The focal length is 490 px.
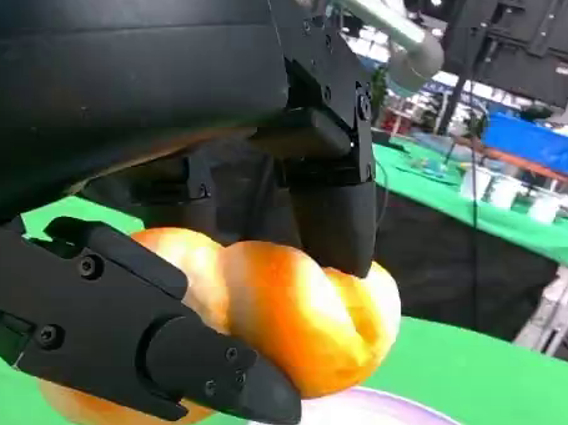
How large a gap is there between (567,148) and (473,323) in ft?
1.328

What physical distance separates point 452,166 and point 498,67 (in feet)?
4.348

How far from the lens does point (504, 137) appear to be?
106.0 cm

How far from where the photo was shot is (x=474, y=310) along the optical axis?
3.248ft

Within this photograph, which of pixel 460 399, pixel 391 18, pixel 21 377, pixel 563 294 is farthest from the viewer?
pixel 391 18

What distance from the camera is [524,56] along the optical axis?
2284 mm

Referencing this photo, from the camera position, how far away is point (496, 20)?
7.640 feet

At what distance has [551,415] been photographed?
0.412 m

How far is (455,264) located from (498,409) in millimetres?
603

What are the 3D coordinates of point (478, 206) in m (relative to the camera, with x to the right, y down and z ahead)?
(0.375, -0.012, 0.939)

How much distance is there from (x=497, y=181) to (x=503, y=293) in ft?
0.746

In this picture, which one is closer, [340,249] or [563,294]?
[340,249]

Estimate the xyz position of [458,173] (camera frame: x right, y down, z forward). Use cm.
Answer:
(43.1, -9.5, 121.1)

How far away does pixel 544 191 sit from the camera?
39.16 inches

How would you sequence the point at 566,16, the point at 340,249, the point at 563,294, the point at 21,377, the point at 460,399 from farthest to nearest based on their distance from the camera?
the point at 566,16
the point at 563,294
the point at 460,399
the point at 21,377
the point at 340,249

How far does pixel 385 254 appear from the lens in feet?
3.278

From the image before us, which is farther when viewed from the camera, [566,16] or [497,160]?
[566,16]

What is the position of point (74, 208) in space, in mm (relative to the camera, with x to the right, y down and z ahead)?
(-235, -4, 559)

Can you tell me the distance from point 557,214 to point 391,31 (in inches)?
31.50

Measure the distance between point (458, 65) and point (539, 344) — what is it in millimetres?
1839

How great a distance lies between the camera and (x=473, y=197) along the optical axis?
0.937 m

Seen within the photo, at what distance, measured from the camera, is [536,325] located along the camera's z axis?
0.975 metres

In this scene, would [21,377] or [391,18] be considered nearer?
[21,377]
